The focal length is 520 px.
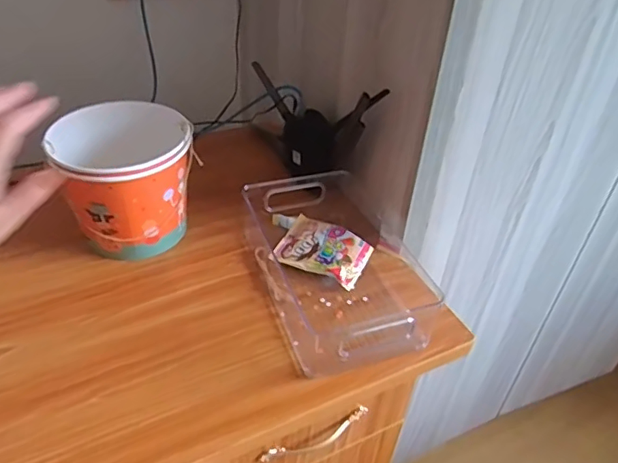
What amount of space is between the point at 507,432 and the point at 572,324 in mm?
524

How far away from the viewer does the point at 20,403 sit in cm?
50.2

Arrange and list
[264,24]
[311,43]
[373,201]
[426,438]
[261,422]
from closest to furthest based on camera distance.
[261,422], [373,201], [311,43], [264,24], [426,438]

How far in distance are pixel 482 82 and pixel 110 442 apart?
20.89 inches

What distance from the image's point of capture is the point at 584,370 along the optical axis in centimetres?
130.3

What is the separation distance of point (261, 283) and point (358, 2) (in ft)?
1.218

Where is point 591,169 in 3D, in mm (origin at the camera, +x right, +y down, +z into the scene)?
(430, -94, 795)

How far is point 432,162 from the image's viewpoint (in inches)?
24.56

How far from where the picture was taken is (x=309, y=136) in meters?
0.768

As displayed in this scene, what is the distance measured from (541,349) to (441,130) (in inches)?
28.74

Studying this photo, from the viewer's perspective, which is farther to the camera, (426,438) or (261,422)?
(426,438)

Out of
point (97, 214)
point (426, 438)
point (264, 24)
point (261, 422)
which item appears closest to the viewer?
point (261, 422)

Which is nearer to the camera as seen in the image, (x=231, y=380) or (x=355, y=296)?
(x=231, y=380)

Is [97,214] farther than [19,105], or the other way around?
[97,214]

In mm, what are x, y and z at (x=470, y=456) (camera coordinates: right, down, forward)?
(386, 538, 1249)

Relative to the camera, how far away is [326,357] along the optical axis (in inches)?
21.99

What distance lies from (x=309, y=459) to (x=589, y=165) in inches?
22.94

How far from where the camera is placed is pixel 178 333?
577mm

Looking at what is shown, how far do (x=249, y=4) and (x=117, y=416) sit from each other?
2.458 feet

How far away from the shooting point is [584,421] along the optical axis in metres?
1.375

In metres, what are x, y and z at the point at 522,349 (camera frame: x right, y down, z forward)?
(0.446, 0.247, 1.094)

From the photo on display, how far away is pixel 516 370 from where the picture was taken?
1140 mm

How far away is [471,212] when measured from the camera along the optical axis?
2.380ft
